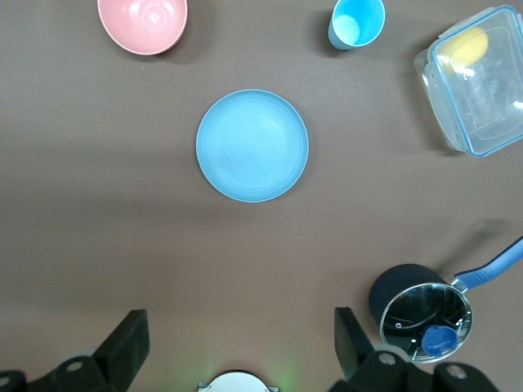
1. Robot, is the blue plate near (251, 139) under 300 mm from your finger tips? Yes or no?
no
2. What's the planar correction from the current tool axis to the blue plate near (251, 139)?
7 mm to the left and 116 mm up
